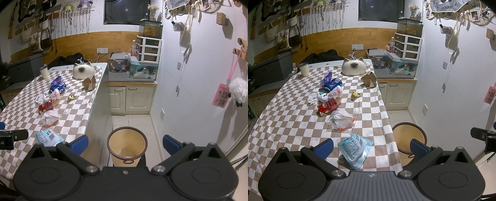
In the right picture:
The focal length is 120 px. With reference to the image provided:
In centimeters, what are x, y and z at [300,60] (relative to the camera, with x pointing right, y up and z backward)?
(-116.3, 85.5, -147.9)

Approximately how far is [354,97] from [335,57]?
1.046 metres

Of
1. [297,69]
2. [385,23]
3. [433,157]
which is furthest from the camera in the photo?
[297,69]

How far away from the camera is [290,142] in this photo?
35.2 centimetres

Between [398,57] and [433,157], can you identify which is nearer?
[433,157]

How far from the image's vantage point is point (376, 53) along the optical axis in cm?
133.8

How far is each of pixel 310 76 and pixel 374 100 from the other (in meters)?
0.585

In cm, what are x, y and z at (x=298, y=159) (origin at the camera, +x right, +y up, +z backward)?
(-6.3, -4.0, -7.9)

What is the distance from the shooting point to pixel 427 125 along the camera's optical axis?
1.135m

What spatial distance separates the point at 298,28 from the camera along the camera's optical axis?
1.117 metres

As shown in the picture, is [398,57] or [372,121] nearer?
[372,121]

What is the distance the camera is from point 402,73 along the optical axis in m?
1.301

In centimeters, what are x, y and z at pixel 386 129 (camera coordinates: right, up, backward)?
(5.4, -6.2, -41.3)

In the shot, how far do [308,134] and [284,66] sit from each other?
1.553m

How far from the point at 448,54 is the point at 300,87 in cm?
113.4

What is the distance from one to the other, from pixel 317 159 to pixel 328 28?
1825 mm

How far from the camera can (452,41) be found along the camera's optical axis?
57.4cm

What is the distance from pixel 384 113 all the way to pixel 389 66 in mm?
1017

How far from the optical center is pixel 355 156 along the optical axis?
30.4cm

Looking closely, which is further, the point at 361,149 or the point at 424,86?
the point at 424,86

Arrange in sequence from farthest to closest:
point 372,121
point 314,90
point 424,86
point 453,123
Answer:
point 424,86 > point 453,123 > point 314,90 > point 372,121

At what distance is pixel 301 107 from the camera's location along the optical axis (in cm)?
50.7

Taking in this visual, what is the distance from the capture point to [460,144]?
641mm
